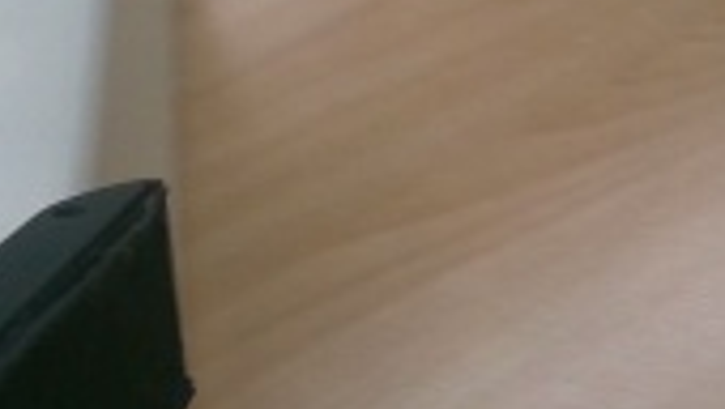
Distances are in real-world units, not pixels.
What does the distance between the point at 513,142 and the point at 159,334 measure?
16.4cm

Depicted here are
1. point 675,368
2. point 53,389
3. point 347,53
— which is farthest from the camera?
point 347,53

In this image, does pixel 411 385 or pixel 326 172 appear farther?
pixel 326 172

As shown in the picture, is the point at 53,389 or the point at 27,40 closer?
the point at 53,389

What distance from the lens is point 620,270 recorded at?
224 millimetres

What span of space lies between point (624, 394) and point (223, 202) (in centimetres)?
11.4

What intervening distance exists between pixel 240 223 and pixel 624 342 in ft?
0.334

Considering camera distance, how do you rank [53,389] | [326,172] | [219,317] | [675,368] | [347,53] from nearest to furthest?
1. [53,389]
2. [675,368]
3. [219,317]
4. [326,172]
5. [347,53]

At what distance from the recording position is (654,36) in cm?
26.4

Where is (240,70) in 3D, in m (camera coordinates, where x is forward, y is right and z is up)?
(0.273, -0.033, 0.038)

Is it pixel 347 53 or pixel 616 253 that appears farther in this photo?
pixel 347 53

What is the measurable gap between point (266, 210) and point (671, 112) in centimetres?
11.3

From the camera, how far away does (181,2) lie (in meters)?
0.292

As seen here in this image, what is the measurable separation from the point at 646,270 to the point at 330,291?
7.8 centimetres

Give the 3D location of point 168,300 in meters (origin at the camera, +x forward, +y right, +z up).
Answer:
(0.102, -0.020, -0.010)

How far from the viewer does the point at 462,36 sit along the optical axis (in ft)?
0.893

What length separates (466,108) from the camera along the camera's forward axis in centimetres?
25.7

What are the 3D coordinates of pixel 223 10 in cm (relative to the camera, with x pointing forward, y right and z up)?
(28.8, -4.0, 5.8)

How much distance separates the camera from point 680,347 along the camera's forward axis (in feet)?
0.690

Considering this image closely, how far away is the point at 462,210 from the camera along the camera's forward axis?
23.9cm

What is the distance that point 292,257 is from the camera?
0.776ft

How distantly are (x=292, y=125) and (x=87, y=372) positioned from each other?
0.587ft

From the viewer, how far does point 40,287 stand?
82 mm
